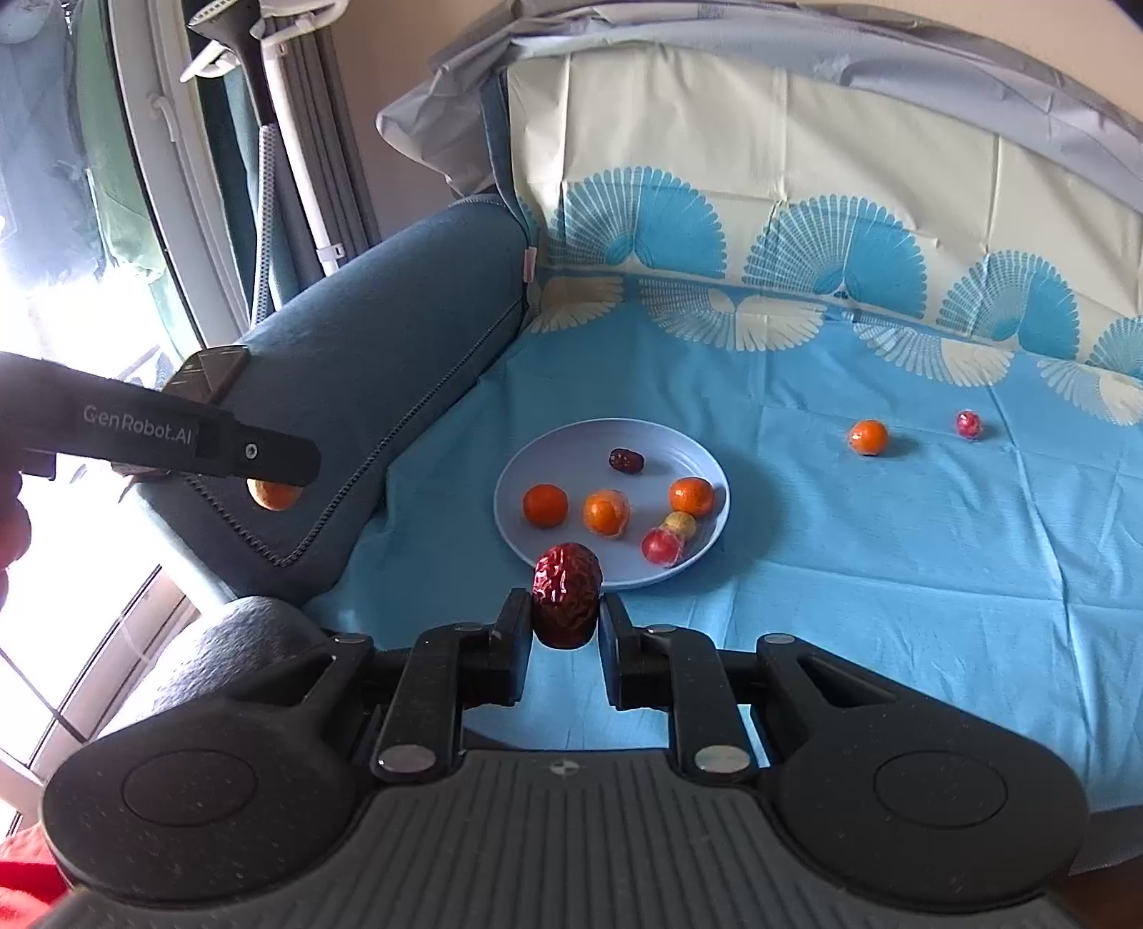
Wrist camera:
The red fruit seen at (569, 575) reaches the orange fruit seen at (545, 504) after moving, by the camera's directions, 1.9 cm left, 0.3 cm up and 30.8 cm forward.
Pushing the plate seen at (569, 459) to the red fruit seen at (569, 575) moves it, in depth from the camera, closer
